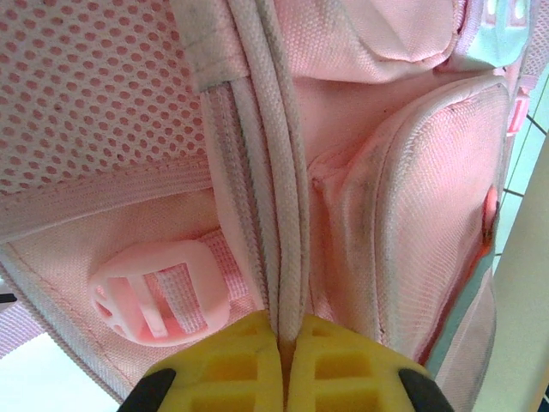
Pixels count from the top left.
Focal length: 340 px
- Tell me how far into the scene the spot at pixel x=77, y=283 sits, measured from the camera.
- 0.103 m
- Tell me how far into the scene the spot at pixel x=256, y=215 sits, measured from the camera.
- 0.079 m
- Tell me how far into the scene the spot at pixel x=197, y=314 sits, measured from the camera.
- 0.105 m
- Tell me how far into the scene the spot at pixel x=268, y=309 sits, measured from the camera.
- 0.082 m
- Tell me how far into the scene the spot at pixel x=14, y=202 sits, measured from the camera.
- 0.089 m
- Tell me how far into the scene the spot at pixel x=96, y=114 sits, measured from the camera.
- 0.090 m
